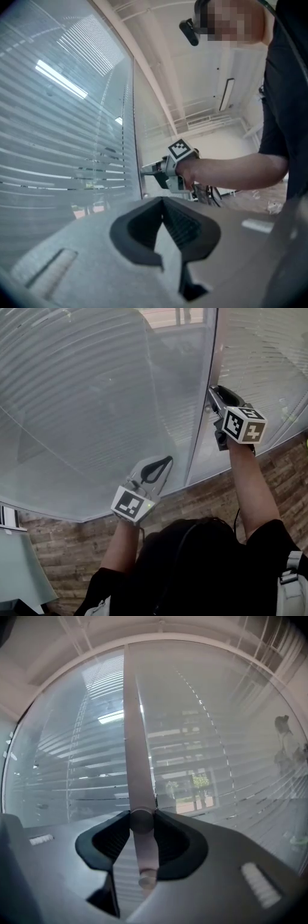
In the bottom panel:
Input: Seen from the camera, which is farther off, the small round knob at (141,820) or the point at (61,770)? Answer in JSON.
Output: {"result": "point at (61,770)"}
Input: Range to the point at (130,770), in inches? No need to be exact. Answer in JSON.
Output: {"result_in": 4}
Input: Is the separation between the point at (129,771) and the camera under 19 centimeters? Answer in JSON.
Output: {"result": true}
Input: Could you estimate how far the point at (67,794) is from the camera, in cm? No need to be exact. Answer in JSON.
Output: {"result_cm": 15}
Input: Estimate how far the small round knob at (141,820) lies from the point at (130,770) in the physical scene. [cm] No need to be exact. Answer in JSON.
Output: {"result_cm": 6}
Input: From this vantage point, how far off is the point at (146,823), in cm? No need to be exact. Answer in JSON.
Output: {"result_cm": 10}
